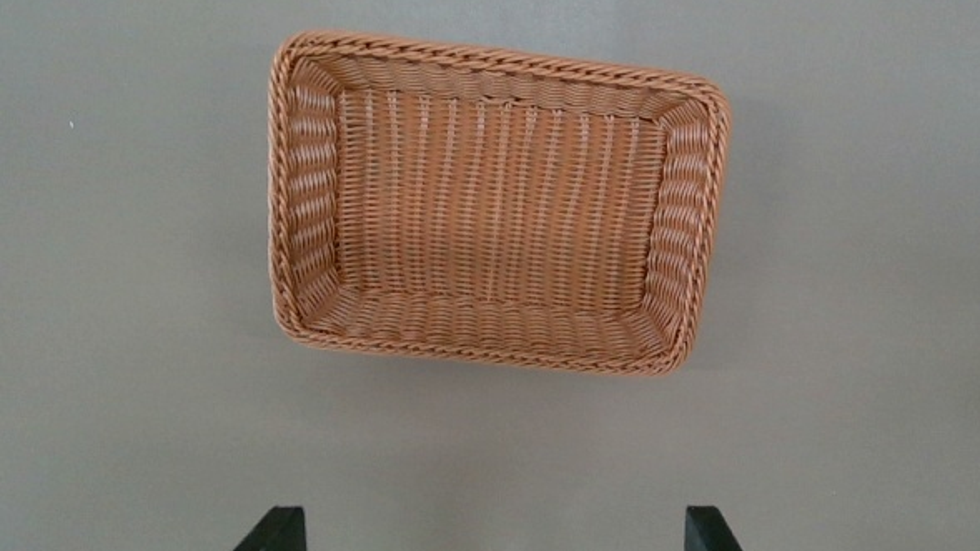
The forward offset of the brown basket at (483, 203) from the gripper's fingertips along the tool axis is 39.9 cm.
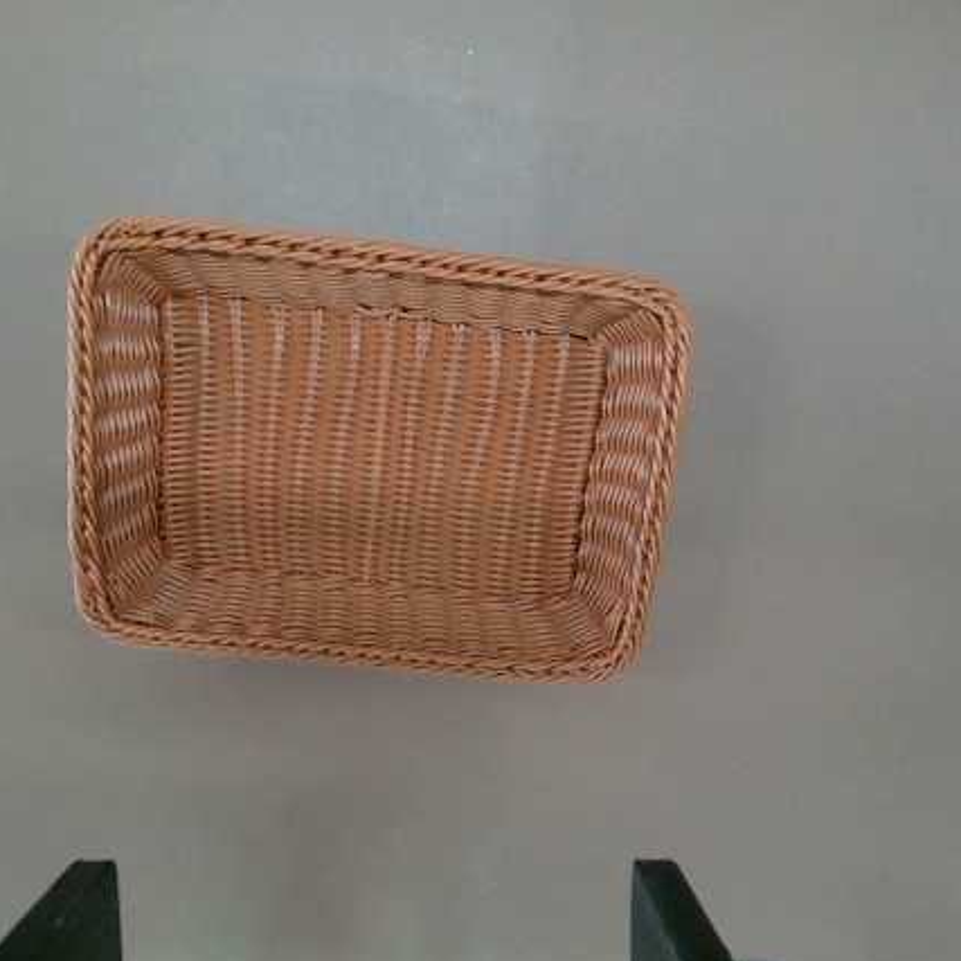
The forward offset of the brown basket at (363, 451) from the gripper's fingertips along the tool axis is 39.9 cm.
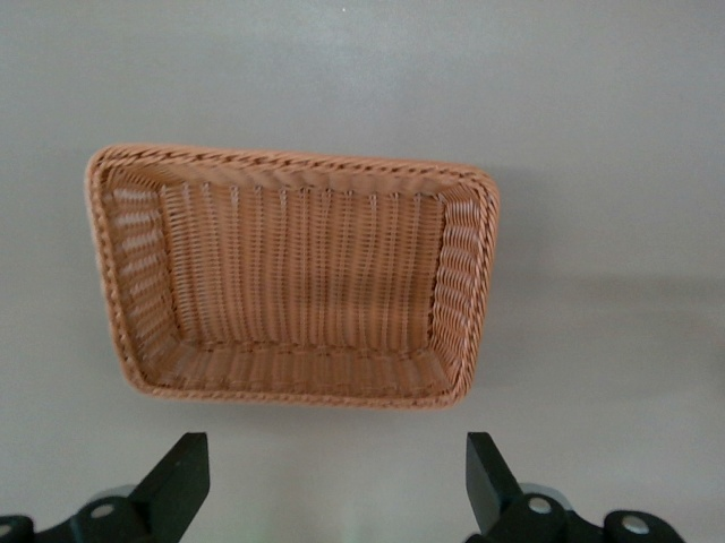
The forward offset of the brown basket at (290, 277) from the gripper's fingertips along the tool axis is 29.0 cm.
